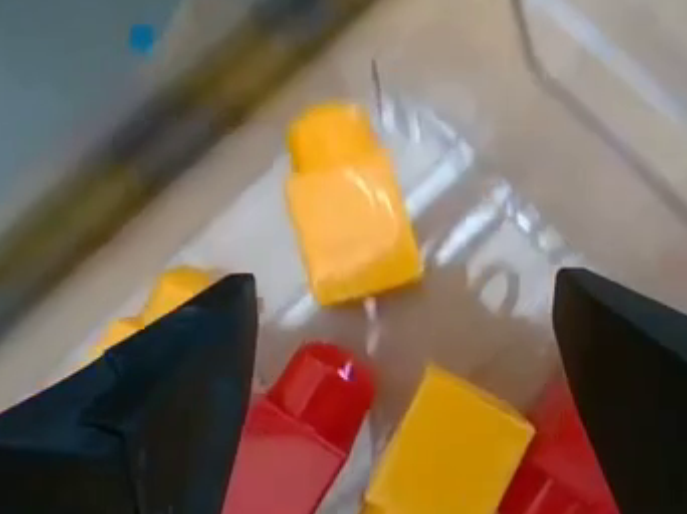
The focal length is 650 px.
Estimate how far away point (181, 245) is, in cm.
22.4
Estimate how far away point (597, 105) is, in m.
0.216
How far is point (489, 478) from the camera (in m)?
0.168
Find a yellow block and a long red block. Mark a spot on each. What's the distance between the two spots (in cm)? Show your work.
Yellow block: pixel (446, 466), depth ≈ 17.0 cm
Long red block: pixel (304, 422), depth ≈ 17.8 cm
Gap in the image plane ≈ 3.9 cm
Depth gap = 17.8 - 17.0 = 0.8 cm
Total distance = √(gap in the image plane² + depth gap²) = √(3.9² + 0.8²) = 4.0 cm
